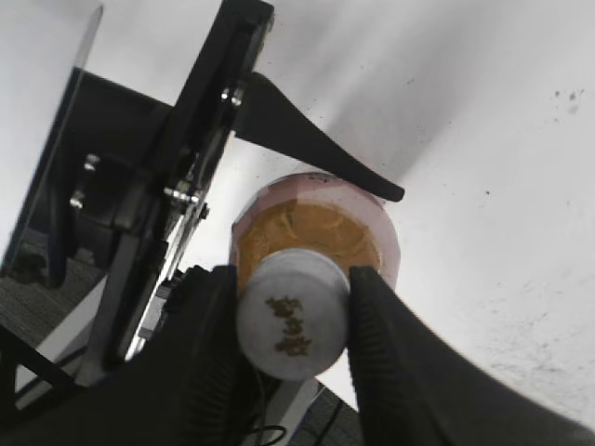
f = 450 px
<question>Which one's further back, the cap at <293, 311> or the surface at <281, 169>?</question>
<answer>The surface at <281, 169> is the more distant one.</answer>
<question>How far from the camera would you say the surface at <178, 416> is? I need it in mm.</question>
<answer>Looks like 61 millimeters.</answer>
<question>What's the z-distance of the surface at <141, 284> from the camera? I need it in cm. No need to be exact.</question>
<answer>Roughly 18 centimeters from the viewpoint.</answer>
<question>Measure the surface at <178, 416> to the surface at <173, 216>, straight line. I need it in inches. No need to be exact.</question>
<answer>I'd say 5 inches.</answer>
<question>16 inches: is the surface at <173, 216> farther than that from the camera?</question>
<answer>No.</answer>
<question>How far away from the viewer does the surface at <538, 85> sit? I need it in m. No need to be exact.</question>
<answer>0.29 meters, roughly.</answer>
